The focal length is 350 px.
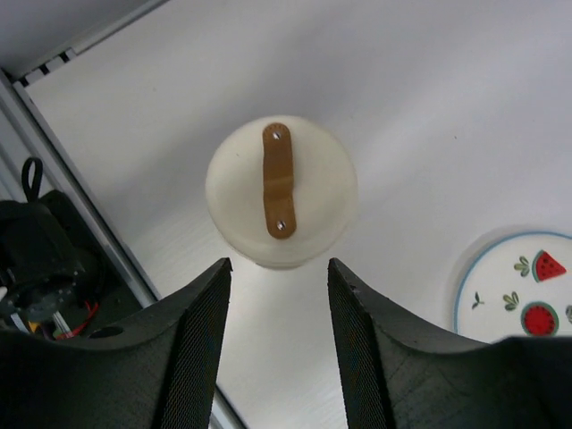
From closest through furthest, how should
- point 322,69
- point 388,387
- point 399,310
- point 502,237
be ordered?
point 388,387 < point 399,310 < point 502,237 < point 322,69

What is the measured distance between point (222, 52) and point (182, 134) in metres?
0.118

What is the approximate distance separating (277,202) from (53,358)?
7.48 inches

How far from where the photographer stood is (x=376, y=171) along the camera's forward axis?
16.15 inches

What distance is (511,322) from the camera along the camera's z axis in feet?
1.232

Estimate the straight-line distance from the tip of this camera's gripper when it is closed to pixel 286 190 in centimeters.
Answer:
8.4

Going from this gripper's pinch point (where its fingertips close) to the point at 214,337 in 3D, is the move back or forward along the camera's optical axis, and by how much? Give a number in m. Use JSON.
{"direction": "back", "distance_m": 0.030}

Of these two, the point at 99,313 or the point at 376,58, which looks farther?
the point at 376,58

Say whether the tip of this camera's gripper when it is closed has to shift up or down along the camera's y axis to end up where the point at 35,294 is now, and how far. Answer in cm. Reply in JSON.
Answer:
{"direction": "down", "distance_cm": 3.7}

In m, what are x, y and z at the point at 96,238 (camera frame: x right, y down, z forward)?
(-0.213, 0.023, 0.391)

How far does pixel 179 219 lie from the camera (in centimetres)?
39.8

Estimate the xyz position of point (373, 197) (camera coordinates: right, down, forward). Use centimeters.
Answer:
(10.1, -2.3, 40.5)

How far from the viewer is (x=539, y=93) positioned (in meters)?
0.431

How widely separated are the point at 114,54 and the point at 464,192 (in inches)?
18.00

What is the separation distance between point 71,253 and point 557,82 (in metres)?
0.572

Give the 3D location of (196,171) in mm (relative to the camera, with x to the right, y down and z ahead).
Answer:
(-104, -54, 408)

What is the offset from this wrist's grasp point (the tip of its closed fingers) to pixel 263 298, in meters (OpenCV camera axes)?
(-0.021, 0.068, 0.235)

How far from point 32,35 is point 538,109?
24.94 inches

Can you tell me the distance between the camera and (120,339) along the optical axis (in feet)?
0.231

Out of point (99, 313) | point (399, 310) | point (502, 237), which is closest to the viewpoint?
point (399, 310)

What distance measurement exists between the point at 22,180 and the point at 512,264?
53.9cm

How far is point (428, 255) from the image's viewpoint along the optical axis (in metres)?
0.394

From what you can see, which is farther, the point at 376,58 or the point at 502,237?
the point at 376,58

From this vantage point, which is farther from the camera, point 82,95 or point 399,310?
point 82,95

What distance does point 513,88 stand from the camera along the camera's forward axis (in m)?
0.432

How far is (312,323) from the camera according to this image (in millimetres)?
379

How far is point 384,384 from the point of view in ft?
0.228
